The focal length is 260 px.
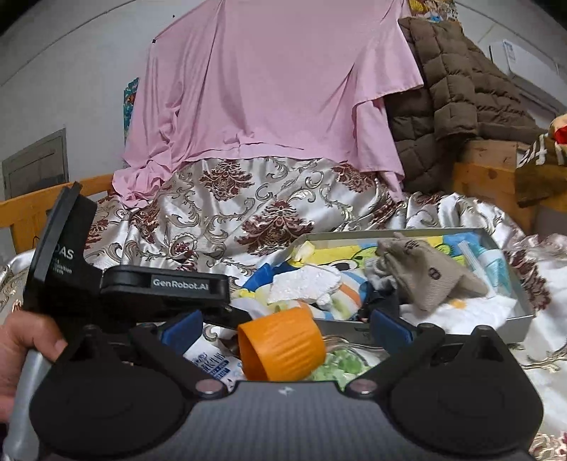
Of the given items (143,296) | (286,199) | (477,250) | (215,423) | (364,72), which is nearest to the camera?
(215,423)

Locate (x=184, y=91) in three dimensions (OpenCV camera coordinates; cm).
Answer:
(-45.7, -68.6, 95.8)

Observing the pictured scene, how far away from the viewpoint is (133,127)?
97.3 cm

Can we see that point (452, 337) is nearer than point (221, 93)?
Yes

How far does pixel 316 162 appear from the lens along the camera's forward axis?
71.0 centimetres

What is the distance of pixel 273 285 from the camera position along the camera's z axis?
1.189ft

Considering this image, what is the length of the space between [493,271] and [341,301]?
0.600ft

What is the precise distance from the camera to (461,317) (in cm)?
17.2

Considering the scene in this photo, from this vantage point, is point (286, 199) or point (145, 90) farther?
point (145, 90)

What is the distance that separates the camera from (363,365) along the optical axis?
18.9 cm

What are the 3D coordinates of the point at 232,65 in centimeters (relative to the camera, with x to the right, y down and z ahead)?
(-23.0, -76.4, 90.3)

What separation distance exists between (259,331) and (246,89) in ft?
3.425

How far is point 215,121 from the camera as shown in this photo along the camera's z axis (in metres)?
0.983

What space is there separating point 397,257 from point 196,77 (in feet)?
3.681

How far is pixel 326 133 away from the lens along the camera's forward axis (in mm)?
977

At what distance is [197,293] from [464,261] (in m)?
0.270

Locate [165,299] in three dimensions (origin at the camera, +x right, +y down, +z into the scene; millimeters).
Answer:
(-71, 31, 140)

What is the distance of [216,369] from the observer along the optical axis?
226 millimetres

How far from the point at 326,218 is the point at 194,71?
3.065 ft

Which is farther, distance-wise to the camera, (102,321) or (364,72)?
(364,72)

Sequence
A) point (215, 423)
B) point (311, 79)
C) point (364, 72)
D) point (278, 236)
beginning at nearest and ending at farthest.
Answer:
point (215, 423) → point (278, 236) → point (364, 72) → point (311, 79)

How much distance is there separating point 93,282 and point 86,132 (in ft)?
4.959

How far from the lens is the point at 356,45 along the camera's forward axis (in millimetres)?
878
